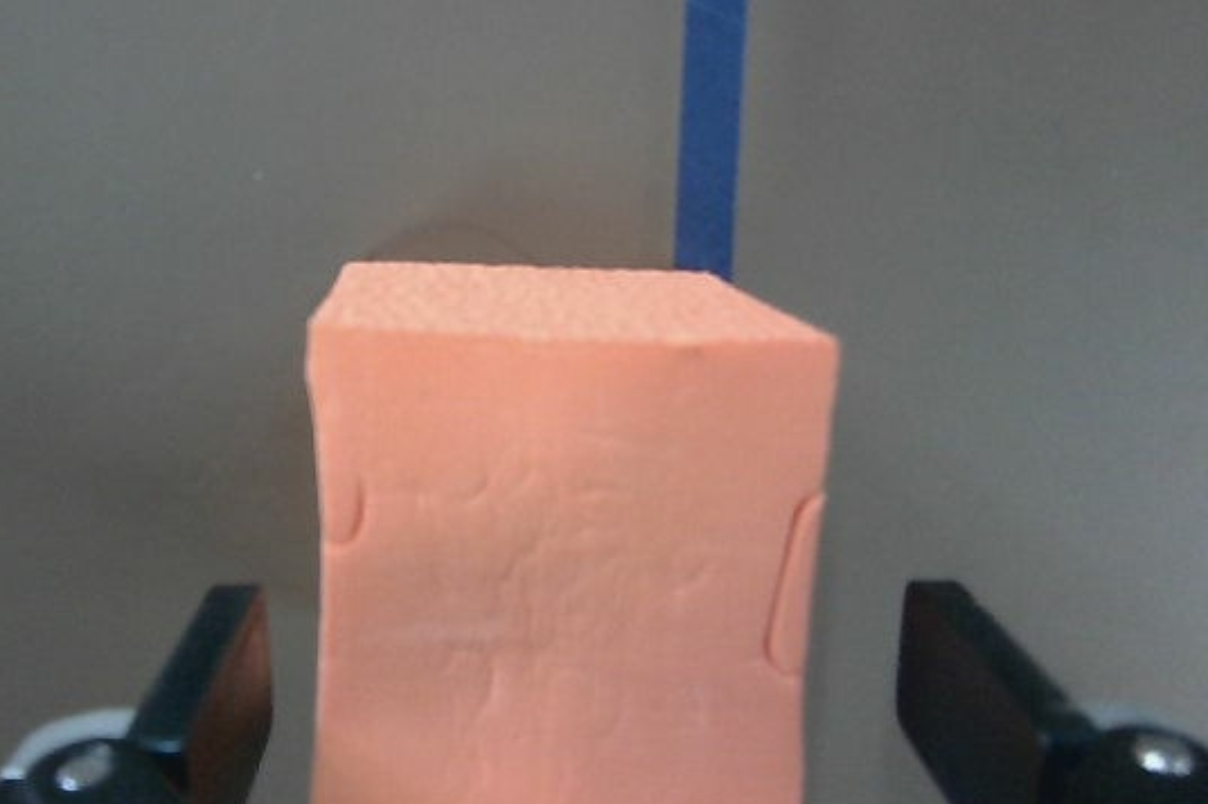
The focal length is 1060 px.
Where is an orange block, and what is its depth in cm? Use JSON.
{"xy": [573, 460], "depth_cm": 11.0}
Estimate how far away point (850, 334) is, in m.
0.178
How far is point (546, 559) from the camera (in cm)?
11.2
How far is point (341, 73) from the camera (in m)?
0.165
